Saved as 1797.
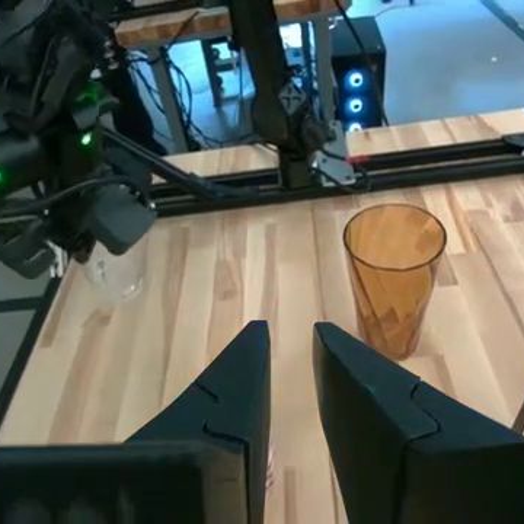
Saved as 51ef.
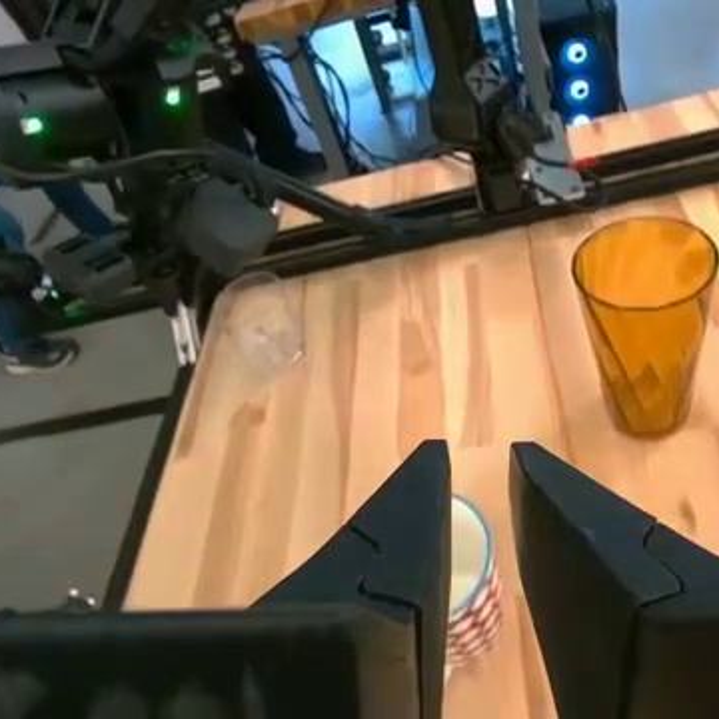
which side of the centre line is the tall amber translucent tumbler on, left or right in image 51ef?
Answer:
right
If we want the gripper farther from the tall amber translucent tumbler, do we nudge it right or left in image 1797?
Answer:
left
